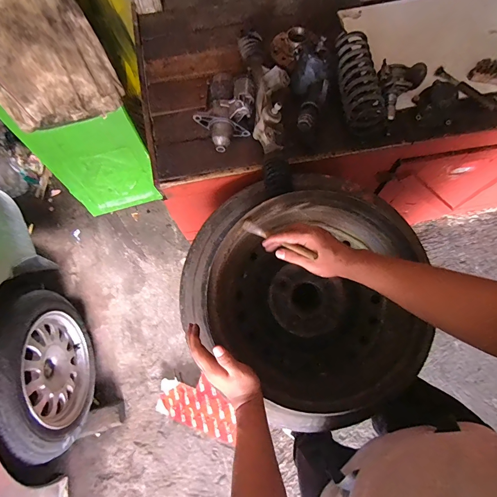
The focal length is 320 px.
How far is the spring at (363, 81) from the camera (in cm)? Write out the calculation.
Opposite edges: (348, 31), (369, 133)
Real span ≈ 26.1 cm
Apparent span = √((369 − 348)² + (133 − 31)²) = 104 px
Distance = focal length × real span / apparent span = 320 × 26.1 / 104 = 80.3 cm
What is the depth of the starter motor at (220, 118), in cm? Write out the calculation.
Opposite edges: (222, 73), (222, 153)
Real span ≈ 19.9 cm
Apparent span = 153 − 73 = 80 px
Distance = focal length × real span / apparent span = 320 × 19.9 / 80 = 79.6 cm
